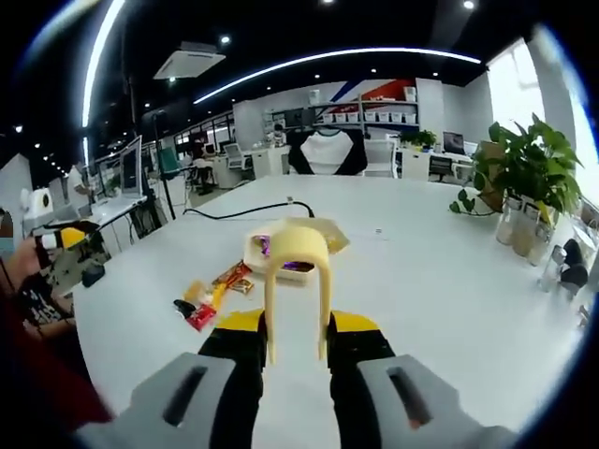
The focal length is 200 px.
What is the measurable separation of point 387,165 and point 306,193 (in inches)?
71.10

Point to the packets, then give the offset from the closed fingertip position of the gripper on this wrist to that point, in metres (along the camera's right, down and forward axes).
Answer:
(202, 317), offset (-0.152, 0.086, 0.118)

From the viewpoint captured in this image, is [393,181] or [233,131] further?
[233,131]

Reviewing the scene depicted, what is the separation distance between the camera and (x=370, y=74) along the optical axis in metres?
3.67

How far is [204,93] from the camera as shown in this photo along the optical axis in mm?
3847

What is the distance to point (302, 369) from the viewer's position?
0.18 metres

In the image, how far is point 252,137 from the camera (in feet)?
17.68

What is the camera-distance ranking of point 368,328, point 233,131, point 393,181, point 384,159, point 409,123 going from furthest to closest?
point 233,131 → point 409,123 → point 384,159 → point 393,181 → point 368,328

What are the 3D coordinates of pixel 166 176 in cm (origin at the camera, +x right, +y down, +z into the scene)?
(-130.0, -46.6, 160.9)

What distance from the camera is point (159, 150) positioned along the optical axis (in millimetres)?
1441

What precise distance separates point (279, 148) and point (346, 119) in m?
2.06

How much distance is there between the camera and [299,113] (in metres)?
3.51

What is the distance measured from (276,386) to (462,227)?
0.55 m

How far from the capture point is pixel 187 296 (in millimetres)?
283

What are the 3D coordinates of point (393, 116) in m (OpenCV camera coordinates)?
(2.225, -2.456, 3.650)

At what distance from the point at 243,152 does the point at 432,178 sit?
357.1 cm

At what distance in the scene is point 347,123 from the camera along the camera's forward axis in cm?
429.7

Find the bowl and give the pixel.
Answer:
(329, 239)

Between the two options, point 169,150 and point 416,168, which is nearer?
point 169,150
